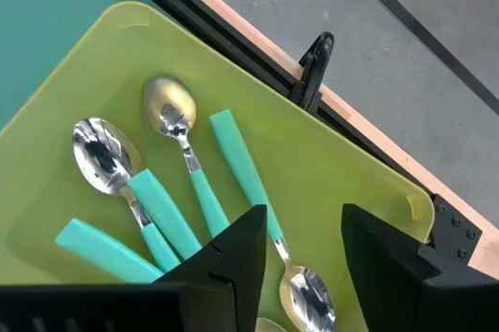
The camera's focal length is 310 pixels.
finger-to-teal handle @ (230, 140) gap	5.5 in
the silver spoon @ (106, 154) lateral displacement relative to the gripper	5.0 in to the left
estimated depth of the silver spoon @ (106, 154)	8.0 in
